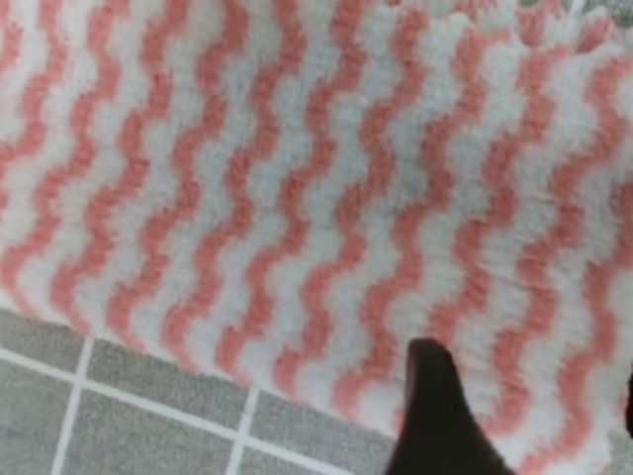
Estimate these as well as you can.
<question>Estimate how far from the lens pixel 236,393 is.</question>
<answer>169 mm, roughly.</answer>
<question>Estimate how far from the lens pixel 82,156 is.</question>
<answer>171 mm, roughly.</answer>
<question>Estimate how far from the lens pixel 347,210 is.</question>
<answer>160 mm, roughly.</answer>
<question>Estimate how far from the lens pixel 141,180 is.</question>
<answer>168 mm, roughly.</answer>
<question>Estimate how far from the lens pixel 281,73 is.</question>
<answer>161 mm, roughly.</answer>
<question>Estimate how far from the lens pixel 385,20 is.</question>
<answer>156 mm, roughly.</answer>
